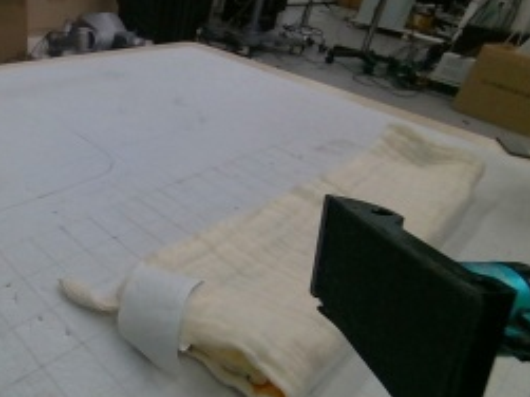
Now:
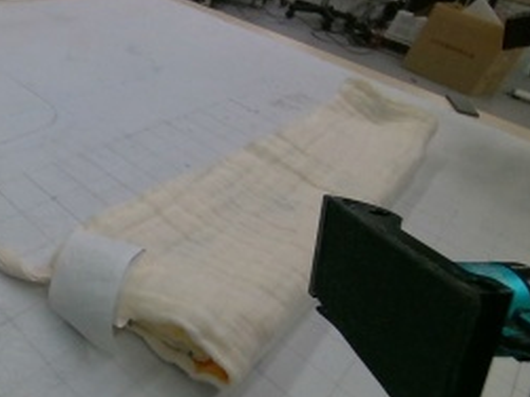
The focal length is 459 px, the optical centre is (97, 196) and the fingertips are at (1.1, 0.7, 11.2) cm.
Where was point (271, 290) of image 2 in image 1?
[321, 320]
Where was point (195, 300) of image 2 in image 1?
[251, 327]
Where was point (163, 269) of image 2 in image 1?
[220, 300]
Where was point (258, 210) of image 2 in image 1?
[306, 248]
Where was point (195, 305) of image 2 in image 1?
[251, 331]
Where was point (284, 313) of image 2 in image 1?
[335, 342]
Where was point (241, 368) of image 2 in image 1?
[297, 389]
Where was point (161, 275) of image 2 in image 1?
[218, 305]
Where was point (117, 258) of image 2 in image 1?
[178, 288]
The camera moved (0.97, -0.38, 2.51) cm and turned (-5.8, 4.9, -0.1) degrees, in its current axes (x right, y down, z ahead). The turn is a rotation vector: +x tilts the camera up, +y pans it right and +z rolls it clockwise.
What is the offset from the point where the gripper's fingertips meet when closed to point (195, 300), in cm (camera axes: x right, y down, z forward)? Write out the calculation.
Same point in image 1: (251, 327)
Lens distortion: small
With the camera's turn undone = (251, 327) rotated by (5.8, -4.9, 0.1) degrees = (205, 276)
Shift in y = 276 - 300 = -24 px
Pixels from centre = 276 - 196 = 80 px
Depth = (focal length * move down - pixels from centre * move ahead) / shift = (459 * (-0.38) - 80 * 2.51) / (-24) = (-174.42 - 200.8) / (-24) = -375.22 / (-24) = 15.6 cm
Right of the camera = (x - centre x) * depth / focal length = (195 - 97) * 15.6 / 459 = 3.3 cm
Down from the camera = (y - centre y) * depth / focal length = (300 - 196) * 15.6 / 459 = 3.5 cm
Offset = (right, down, depth) - fingertips = (3.3, 3.5, 15.6) - (1.1, 0.7, 11.2) = (2.2, 2.8, 4.4) cm
Between the fingers? no
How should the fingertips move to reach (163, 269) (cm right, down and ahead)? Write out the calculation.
Same point in image 1: (220, 300)
Lens distortion: small
With the camera's turn undone = (220, 300) rotated by (5.8, -4.9, 0.1) degrees = (177, 251)
Shift in y = 251 - 269 = -18 px
Pixels from centre = 251 - 196 = 55 px
Depth = (focal length * move down - pixels from centre * move ahead) / shift = (459 * (-0.38) - 55 * 2.51) / (-18) = (-174.42 - 138.05) / (-18) = -312.47 / (-18) = 17.4 cm
Right of the camera = (x - centre x) * depth / focal length = (163 - 97) * 17.4 / 459 = 2.5 cm
Down from the camera = (y - centre y) * depth / focal length = (269 - 196) * 17.4 / 459 = 2.8 cm
Offset = (right, down, depth) - fingertips = (2.5, 2.8, 17.4) - (1.1, 0.7, 11.2) = (1.4, 2.1, 6.2) cm
Between the fingers? no
